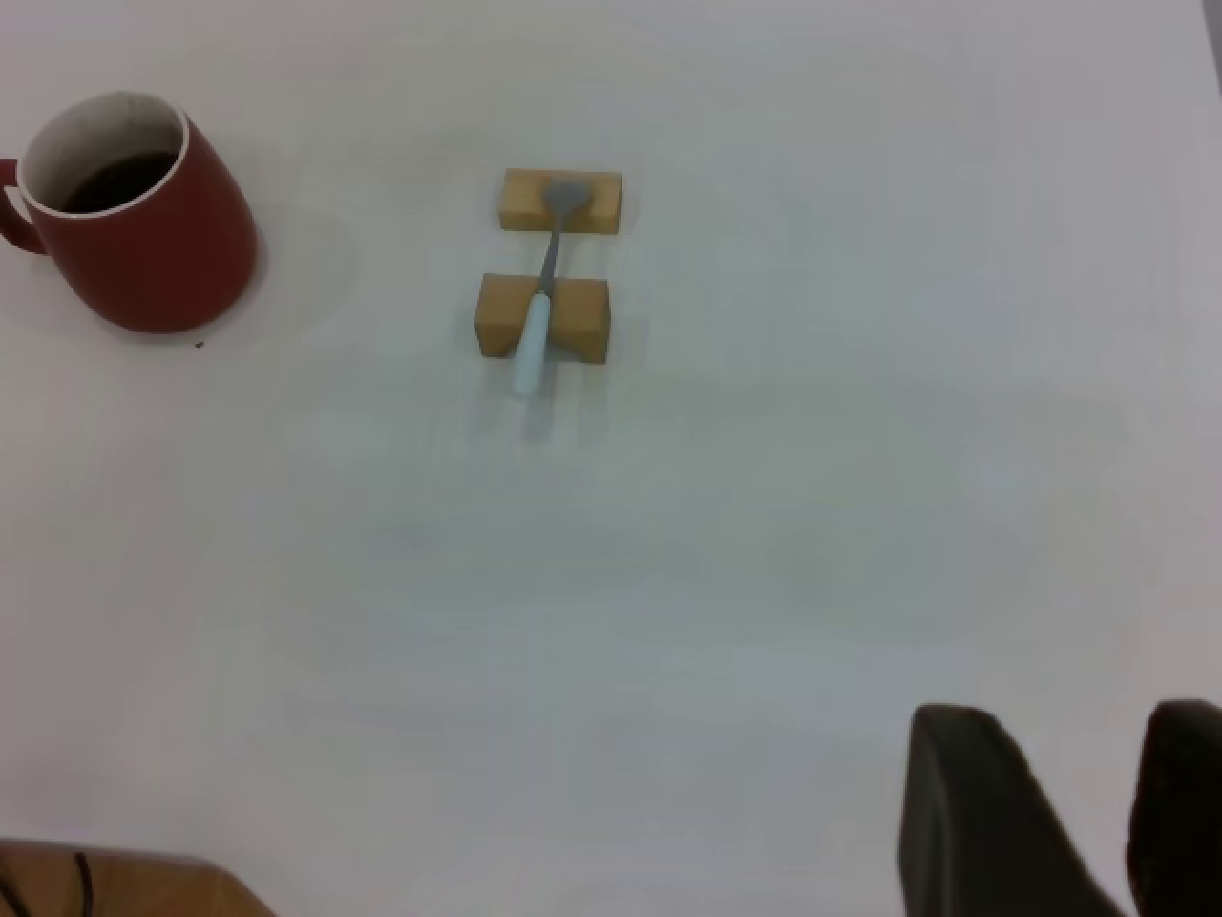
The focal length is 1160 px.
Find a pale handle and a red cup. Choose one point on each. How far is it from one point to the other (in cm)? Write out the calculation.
Pale handle: pixel (527, 362), depth ≈ 51.2 cm
Red cup: pixel (159, 262), depth ≈ 54.5 cm
Offset across the image ≈ 18.0 cm
Depth offset = 54.5 - 51.2 = 3.3 cm
Distance = √(offset across the image² + depth offset²) = √(18.0² + 3.3²) = 18.3 cm
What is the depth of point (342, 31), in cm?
69.2
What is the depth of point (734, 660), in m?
0.50
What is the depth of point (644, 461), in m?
0.55
